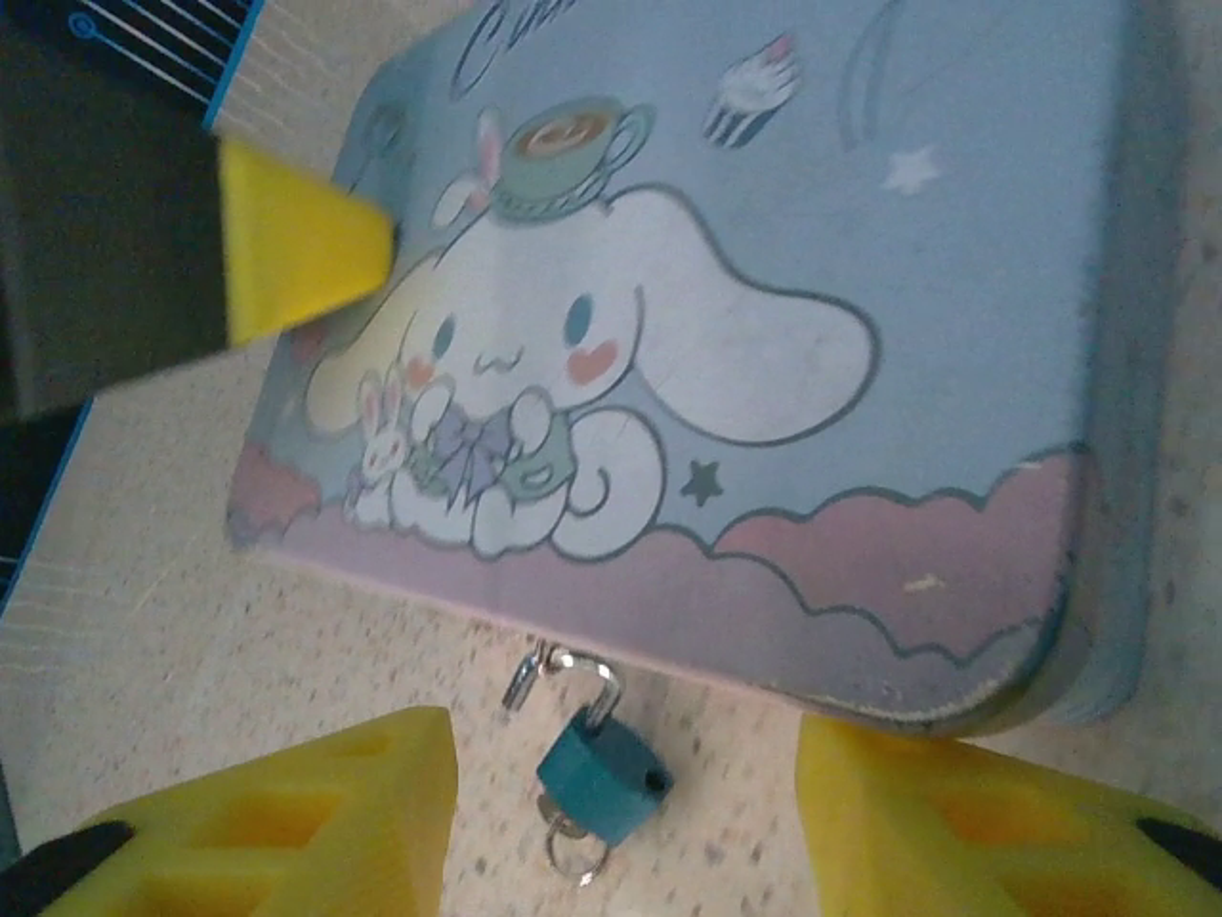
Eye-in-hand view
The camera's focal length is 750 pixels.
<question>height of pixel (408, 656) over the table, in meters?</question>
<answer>0.000</answer>
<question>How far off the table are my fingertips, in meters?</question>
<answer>0.068</answer>
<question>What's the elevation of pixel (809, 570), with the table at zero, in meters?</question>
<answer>0.074</answer>
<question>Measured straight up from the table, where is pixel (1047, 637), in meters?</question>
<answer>0.074</answer>
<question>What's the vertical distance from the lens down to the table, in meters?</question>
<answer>0.145</answer>
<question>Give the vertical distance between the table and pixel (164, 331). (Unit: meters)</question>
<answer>0.110</answer>
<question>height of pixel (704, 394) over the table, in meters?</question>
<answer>0.075</answer>
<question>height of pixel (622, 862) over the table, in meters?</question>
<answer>0.000</answer>
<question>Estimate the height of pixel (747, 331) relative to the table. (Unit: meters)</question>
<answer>0.075</answer>
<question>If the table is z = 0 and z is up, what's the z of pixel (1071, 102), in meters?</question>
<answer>0.076</answer>
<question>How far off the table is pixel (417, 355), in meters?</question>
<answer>0.074</answer>
